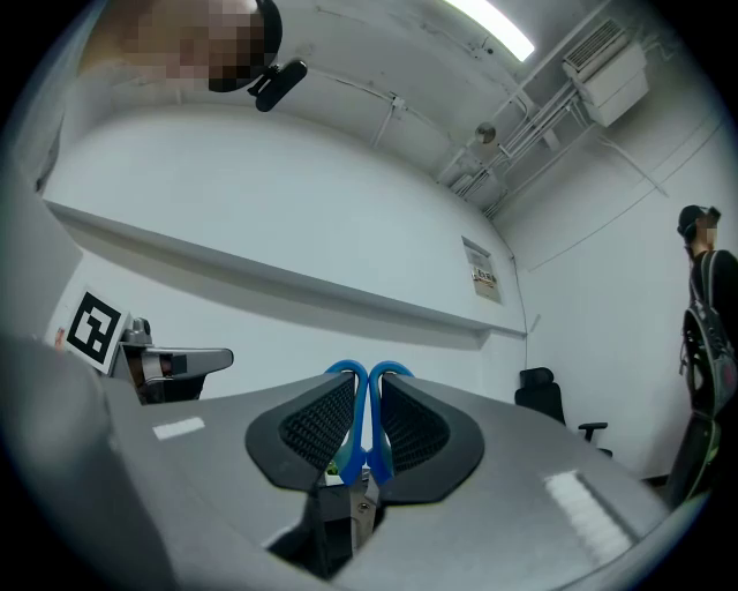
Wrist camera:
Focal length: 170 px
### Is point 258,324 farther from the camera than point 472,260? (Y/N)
N

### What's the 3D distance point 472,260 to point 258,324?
about 151.0 cm

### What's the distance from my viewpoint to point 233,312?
about 62.4 cm

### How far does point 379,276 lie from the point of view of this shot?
about 78.8 cm

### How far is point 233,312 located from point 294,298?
about 27.4 cm

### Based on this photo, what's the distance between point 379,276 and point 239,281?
about 64.4 cm

